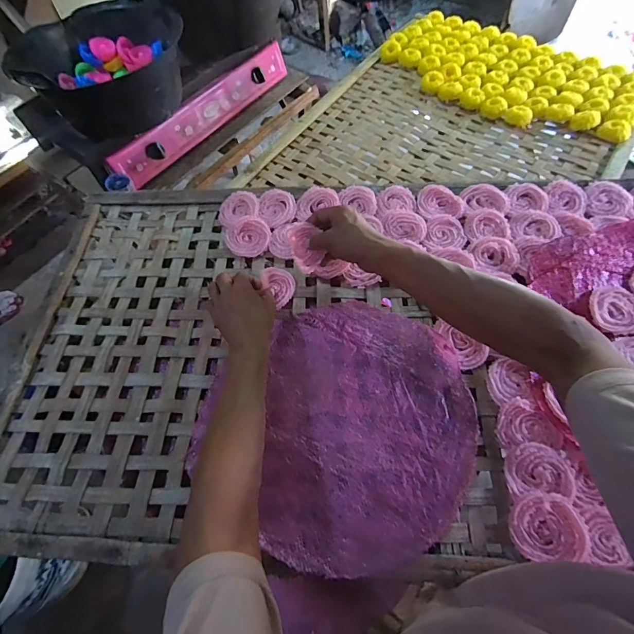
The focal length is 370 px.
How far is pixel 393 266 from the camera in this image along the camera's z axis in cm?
45.3

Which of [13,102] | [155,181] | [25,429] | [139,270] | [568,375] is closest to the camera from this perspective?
[568,375]

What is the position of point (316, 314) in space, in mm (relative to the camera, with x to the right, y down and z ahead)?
(0, -4, 559)

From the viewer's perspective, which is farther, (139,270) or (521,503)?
(139,270)

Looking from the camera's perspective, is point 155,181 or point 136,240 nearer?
point 136,240

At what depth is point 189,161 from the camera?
111.4cm

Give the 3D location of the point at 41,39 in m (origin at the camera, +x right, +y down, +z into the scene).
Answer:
(-0.666, -0.672, 0.906)

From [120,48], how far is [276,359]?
98.6 centimetres

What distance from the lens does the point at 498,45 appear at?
0.866m

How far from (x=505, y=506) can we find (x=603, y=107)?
0.780 metres

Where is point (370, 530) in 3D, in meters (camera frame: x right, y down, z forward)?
(0.058, 0.233, 0.408)

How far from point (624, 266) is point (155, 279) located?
28.33 inches

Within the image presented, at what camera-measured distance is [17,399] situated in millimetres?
512

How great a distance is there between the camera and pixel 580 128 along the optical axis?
0.734 meters

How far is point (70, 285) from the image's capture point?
0.614 metres

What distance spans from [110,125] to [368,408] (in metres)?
0.940

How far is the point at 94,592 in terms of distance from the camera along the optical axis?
111.4cm

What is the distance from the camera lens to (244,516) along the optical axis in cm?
33.4

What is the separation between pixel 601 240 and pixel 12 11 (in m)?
2.135

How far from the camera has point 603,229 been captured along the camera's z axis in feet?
1.880

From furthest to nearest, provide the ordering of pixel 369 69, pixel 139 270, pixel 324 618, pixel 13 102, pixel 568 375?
pixel 13 102 → pixel 369 69 → pixel 139 270 → pixel 324 618 → pixel 568 375

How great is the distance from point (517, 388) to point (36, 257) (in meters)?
2.090

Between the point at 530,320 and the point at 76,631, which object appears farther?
the point at 76,631
